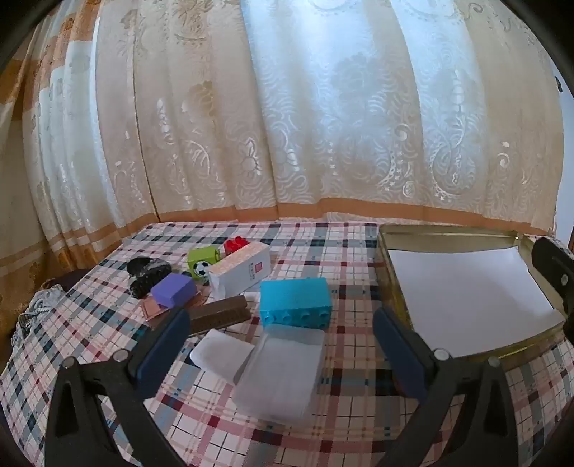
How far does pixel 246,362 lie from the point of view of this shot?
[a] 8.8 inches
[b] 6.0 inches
b
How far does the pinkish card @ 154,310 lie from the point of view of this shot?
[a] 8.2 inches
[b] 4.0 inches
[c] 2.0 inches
a
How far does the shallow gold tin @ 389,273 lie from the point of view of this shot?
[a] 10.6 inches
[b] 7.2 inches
b
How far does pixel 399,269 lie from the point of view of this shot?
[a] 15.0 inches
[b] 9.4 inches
b
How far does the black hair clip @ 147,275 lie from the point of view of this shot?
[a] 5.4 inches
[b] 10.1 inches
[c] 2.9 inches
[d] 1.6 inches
b
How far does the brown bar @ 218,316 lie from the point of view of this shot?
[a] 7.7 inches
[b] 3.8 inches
a
